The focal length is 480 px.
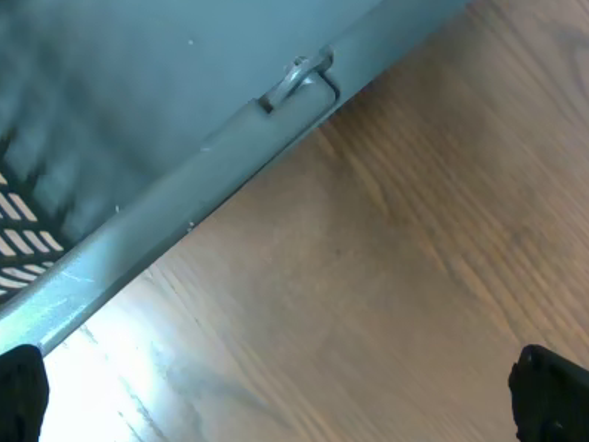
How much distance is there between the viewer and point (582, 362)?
431mm

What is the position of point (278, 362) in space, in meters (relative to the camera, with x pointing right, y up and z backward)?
(-0.014, -0.116, -0.399)

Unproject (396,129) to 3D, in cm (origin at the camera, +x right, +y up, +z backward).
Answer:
(9.1, 8.2, -43.5)

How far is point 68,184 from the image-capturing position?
0.370 metres

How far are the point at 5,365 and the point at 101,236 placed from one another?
46mm

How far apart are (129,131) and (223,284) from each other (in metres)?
0.146

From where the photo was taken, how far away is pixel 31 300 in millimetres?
120

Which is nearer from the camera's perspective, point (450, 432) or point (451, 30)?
point (450, 432)

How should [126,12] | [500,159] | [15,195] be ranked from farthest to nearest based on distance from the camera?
[500,159], [126,12], [15,195]

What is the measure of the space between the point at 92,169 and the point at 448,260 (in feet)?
1.010

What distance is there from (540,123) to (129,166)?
372 millimetres

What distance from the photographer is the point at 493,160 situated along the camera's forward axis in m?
0.443

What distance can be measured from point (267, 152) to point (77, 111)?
0.303 metres

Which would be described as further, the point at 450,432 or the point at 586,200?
the point at 586,200

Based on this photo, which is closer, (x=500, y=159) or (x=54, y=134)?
(x=54, y=134)

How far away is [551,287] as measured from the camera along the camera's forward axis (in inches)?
17.15

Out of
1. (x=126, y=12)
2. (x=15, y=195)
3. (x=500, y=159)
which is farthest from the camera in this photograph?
(x=500, y=159)

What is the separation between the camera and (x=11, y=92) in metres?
0.372

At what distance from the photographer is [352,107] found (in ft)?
1.416

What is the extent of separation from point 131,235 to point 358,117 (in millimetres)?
335

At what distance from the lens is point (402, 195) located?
16.87 inches

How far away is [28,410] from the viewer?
0.092 metres

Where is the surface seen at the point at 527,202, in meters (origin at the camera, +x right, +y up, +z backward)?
(0.210, 0.017, -0.442)
